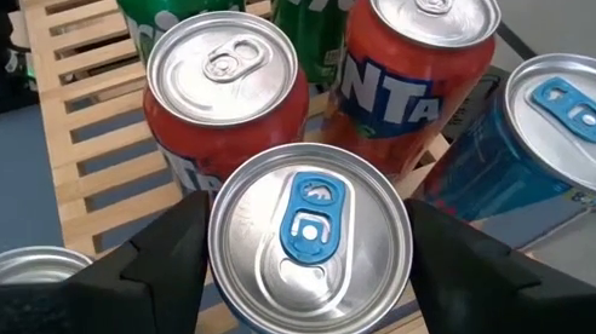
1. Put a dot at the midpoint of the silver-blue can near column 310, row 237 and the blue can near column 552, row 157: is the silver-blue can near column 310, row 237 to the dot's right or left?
left
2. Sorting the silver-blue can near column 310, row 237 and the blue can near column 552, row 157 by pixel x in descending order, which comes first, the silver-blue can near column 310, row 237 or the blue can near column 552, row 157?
the blue can
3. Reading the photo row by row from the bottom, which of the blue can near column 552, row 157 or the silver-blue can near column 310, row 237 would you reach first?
the silver-blue can
